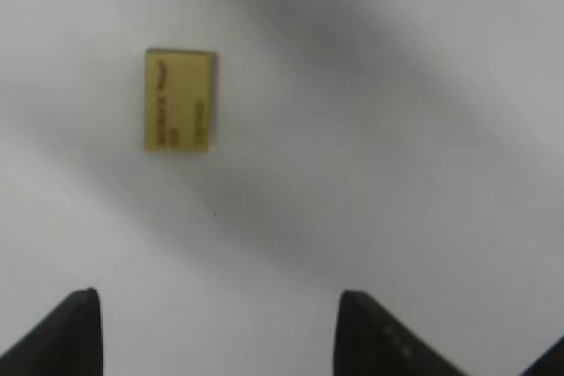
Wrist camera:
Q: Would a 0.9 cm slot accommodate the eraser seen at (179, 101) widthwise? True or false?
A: false
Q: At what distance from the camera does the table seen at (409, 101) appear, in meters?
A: 0.188 m
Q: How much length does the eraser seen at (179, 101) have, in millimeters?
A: 32 mm
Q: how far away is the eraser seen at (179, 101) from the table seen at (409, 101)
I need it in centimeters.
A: 7.8 cm
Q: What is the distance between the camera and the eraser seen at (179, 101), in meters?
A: 0.176 m
